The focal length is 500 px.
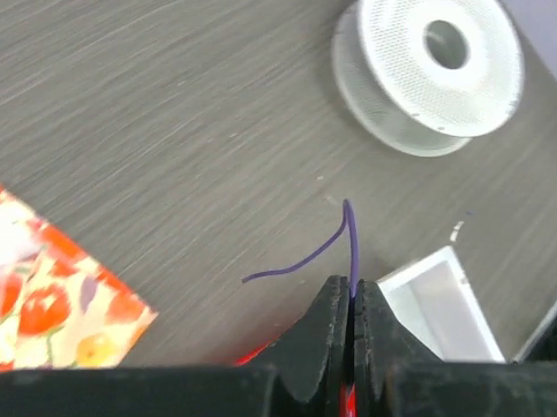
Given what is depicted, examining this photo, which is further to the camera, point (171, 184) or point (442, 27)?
point (442, 27)

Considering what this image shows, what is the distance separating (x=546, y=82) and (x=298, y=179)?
38.8 centimetres

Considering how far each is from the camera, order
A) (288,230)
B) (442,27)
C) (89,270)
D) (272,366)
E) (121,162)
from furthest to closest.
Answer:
1. (442,27)
2. (288,230)
3. (121,162)
4. (89,270)
5. (272,366)

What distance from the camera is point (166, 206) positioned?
44.4 centimetres

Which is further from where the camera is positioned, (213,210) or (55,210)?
(213,210)

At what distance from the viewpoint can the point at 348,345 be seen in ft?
0.320

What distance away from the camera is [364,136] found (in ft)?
1.702

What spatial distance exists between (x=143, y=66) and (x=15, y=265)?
19.7 centimetres

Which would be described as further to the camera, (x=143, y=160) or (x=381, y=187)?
(x=381, y=187)

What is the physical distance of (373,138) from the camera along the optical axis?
20.49 inches

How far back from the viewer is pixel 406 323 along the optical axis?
481 millimetres

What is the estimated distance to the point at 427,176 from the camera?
0.531 m

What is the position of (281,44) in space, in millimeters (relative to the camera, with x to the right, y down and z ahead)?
(5, -165, 513)

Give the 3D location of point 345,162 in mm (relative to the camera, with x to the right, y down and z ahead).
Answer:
(69, -46, 505)

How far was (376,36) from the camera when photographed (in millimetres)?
468

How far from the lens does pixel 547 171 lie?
588mm

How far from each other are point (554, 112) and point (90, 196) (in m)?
0.558

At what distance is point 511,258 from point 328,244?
230 mm

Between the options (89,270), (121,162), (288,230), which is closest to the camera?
(89,270)

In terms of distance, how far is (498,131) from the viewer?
57.7 cm

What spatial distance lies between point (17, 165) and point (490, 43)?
0.458m

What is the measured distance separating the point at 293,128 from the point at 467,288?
225mm

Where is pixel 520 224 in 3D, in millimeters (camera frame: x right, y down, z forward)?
(288, 18, 556)
